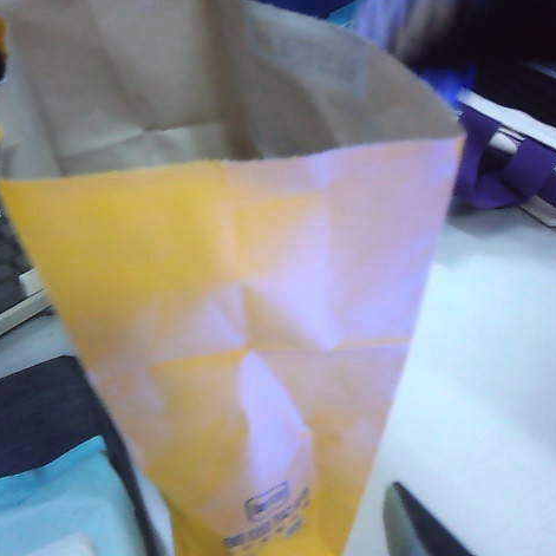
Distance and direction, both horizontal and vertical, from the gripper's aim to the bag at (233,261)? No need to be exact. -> 1 cm to the right, then 2 cm up
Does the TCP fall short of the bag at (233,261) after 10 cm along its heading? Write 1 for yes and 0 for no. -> 0
